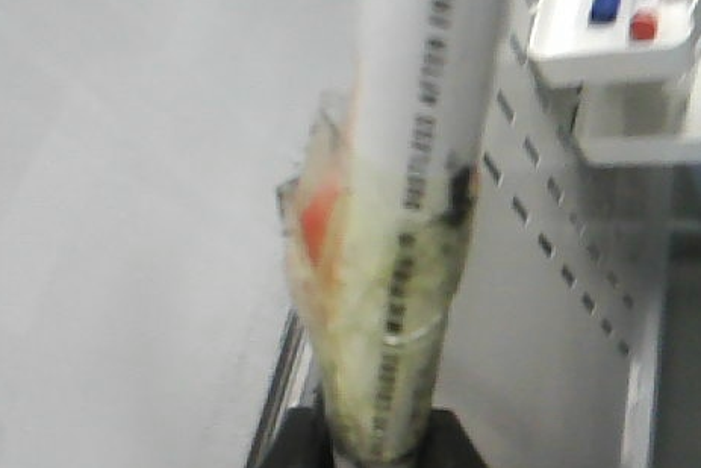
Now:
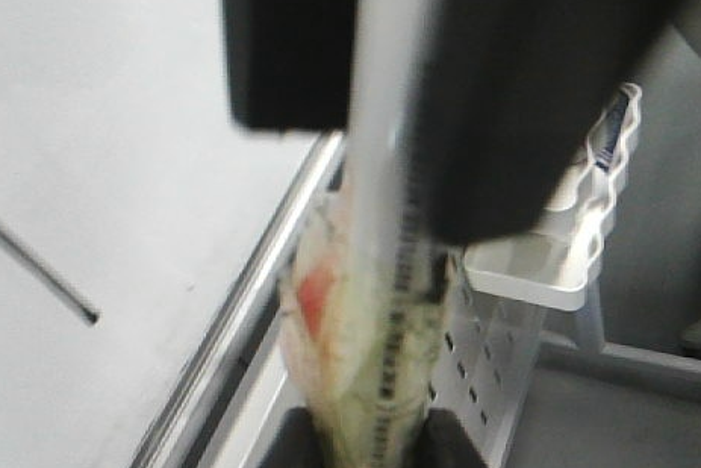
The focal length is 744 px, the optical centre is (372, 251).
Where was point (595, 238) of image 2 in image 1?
out of view
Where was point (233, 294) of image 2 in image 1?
hidden
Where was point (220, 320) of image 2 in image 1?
hidden
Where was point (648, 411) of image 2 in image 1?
out of view
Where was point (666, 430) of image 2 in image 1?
out of view
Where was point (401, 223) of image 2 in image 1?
moved
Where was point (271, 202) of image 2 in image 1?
hidden
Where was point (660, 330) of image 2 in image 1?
out of view
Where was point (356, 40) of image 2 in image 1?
moved
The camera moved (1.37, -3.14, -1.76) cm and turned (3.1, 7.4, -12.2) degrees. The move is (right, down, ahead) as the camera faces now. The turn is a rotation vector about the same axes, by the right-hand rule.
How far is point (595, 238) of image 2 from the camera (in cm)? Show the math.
Same point in image 1: out of view, so can't triangulate
Depth: about 51.9 cm
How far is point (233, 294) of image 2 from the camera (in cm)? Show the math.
Same point in image 1: hidden, so can't triangulate
Depth: about 28.0 cm
